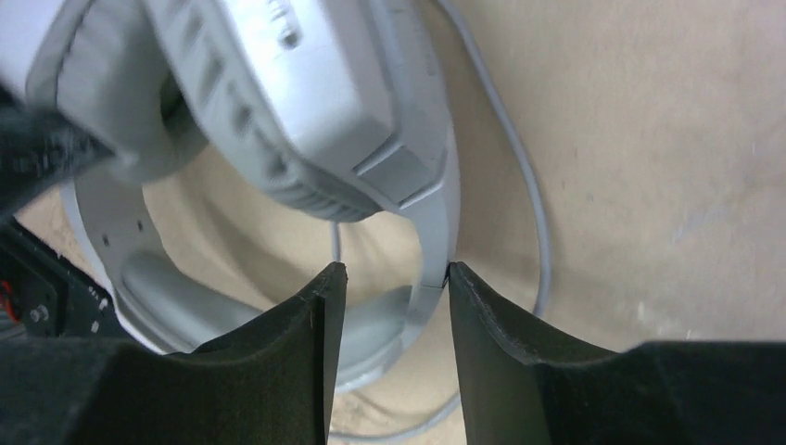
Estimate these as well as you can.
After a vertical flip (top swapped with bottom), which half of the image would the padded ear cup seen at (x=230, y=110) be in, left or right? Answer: left
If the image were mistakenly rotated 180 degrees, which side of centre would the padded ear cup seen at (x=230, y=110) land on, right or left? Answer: right
